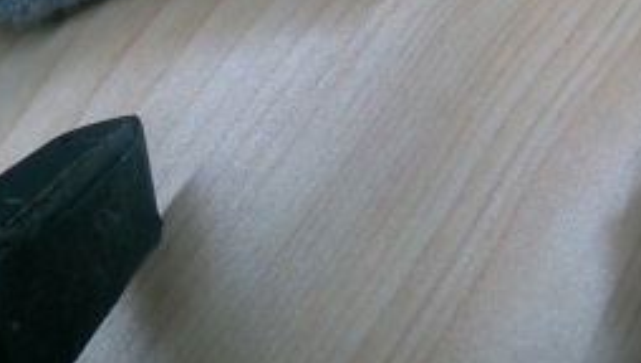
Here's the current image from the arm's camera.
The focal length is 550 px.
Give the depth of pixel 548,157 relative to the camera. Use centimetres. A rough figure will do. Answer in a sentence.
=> The estimated depth of pixel 548,157 from the camera is 10 centimetres.
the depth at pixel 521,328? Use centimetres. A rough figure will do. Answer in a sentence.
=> Along the camera's viewing axis, pixel 521,328 is 9 centimetres out.
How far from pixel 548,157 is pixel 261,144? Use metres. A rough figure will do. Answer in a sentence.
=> Between pixel 261,144 and pixel 548,157, the distance is 0.05 metres.
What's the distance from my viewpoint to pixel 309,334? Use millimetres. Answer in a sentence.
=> Pixel 309,334 has a depth from the camera of 92 millimetres.
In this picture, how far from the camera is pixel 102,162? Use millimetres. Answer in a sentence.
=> From the viewpoint of this photo, pixel 102,162 is 76 millimetres away.
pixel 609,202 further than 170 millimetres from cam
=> nope
